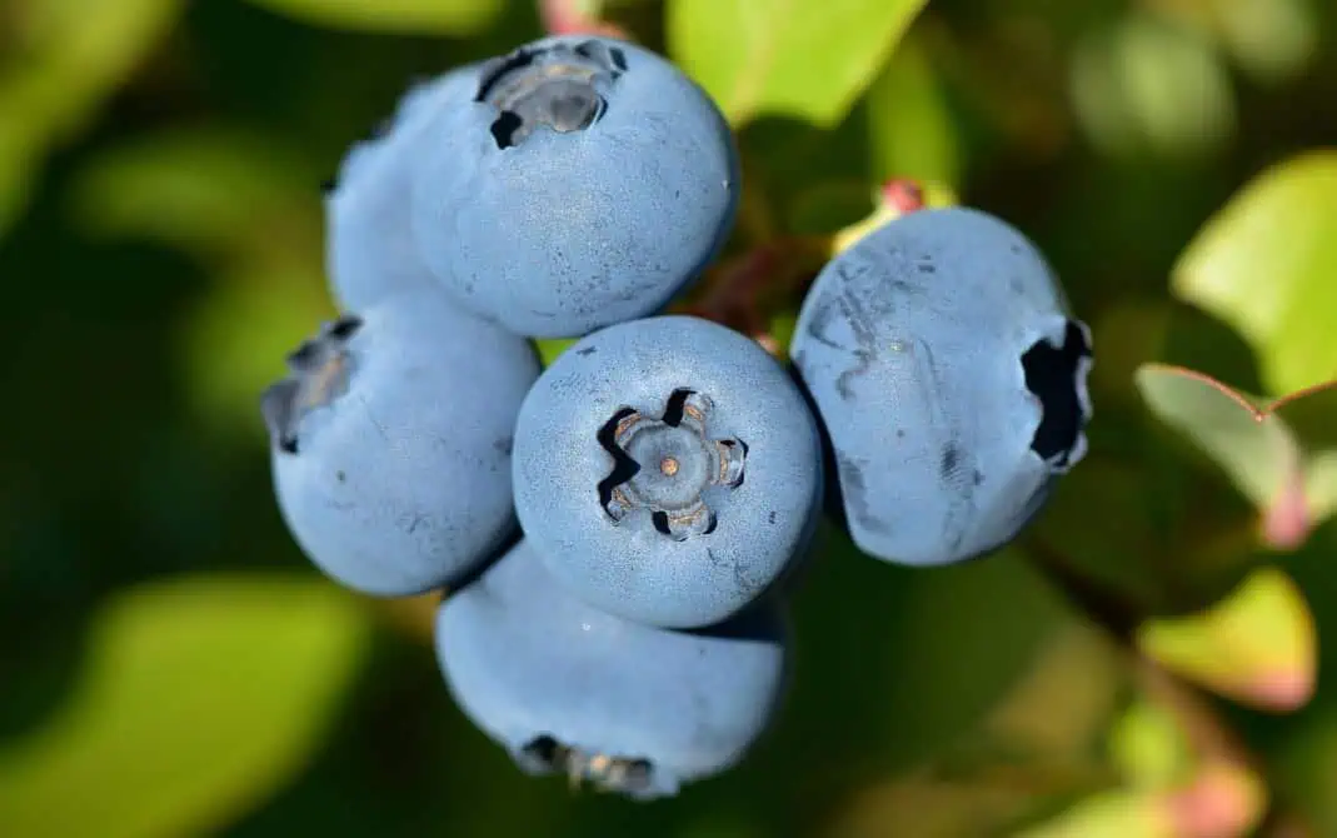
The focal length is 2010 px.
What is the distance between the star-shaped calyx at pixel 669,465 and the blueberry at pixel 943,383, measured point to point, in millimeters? About 13 mm
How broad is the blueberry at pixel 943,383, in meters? About 0.016 m
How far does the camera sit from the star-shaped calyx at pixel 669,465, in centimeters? About 8.8 cm
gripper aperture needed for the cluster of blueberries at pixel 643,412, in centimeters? About 3.7 cm
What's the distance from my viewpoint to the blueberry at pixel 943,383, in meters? About 0.091 m
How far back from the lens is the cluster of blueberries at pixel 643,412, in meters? About 0.088 m
